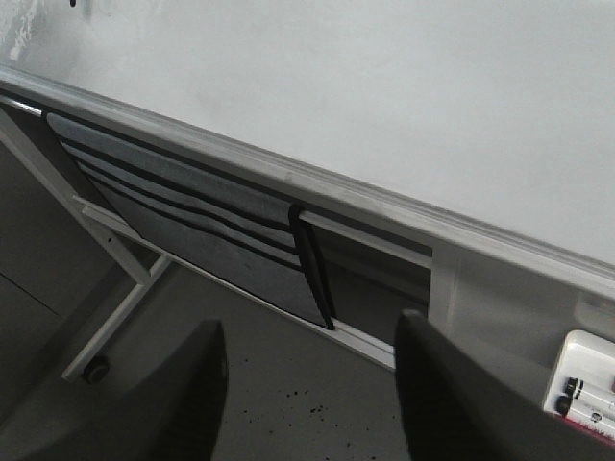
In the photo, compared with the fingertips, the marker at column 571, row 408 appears lower.
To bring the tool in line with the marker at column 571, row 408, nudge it right.
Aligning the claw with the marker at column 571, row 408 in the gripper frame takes 191 millimeters right and 178 millimeters down.
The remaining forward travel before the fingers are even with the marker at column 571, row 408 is 173 millimeters.
